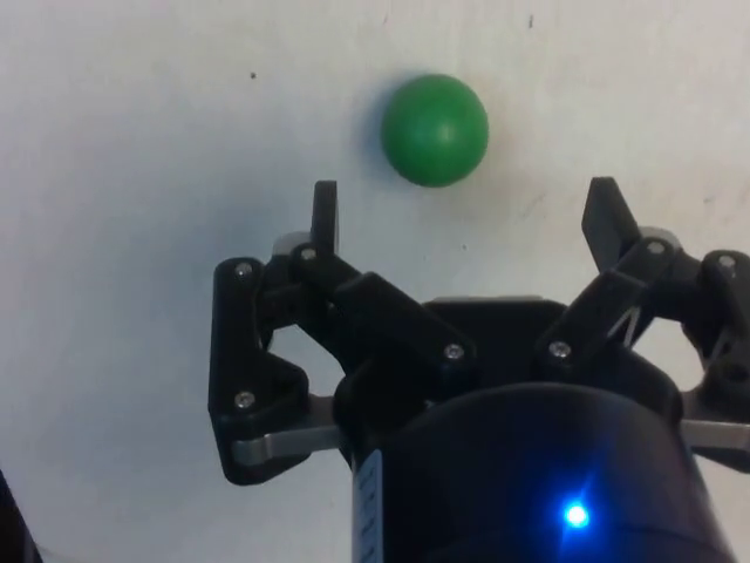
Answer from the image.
> Can you estimate how wide the green ball seen at 436,130 actually is?
1.6 inches.
> Tell me the distance between the camera and the green ball seen at 436,130.
10.6 inches.
